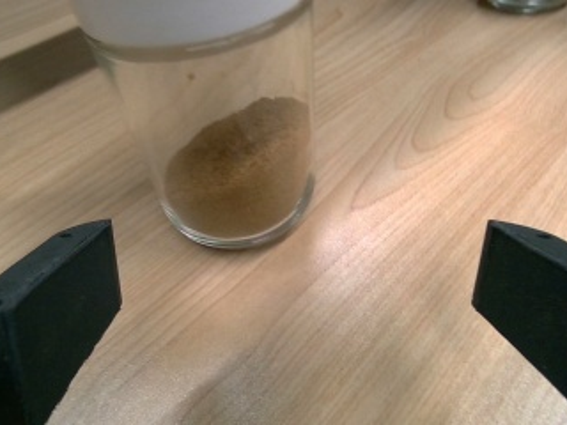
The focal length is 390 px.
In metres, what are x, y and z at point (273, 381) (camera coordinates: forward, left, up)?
(0.099, 0.003, -0.044)

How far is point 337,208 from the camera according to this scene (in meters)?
0.139

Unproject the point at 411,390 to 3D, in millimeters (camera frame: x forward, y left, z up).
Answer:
(97, -31, -44)

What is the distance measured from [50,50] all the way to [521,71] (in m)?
0.285

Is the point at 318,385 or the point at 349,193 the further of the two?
the point at 349,193

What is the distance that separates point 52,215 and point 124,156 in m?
0.040

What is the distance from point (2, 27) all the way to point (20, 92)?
12.7 cm

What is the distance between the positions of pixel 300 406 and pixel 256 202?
56mm

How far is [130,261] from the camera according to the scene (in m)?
0.128

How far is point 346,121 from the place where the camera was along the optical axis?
174 millimetres

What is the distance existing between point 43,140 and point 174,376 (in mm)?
143

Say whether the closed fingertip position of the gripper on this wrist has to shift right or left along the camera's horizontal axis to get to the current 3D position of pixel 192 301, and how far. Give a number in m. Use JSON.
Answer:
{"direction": "left", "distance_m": 0.030}

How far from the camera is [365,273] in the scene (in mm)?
121

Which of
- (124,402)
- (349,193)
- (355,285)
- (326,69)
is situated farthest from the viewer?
(326,69)

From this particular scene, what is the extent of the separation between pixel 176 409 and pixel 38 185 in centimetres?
11.8

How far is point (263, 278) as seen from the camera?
0.121 metres

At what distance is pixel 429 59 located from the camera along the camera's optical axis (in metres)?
0.205

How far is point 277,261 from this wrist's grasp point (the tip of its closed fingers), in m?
0.015

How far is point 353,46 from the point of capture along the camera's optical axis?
0.725 ft

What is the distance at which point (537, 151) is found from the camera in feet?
0.505

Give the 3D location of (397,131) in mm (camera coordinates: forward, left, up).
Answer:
(167, -48, 34)

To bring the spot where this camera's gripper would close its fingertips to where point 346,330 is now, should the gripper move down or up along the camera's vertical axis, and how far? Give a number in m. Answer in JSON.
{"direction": "down", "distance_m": 0.025}

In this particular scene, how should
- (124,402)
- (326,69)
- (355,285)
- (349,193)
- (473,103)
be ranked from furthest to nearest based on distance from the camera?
(326,69) > (473,103) > (349,193) > (355,285) > (124,402)

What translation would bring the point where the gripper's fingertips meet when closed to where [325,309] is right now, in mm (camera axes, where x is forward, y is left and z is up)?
(-1, -10, -20)

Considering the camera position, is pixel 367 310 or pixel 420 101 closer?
pixel 367 310

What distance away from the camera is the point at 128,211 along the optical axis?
0.144 meters

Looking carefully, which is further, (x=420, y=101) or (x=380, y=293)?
(x=420, y=101)
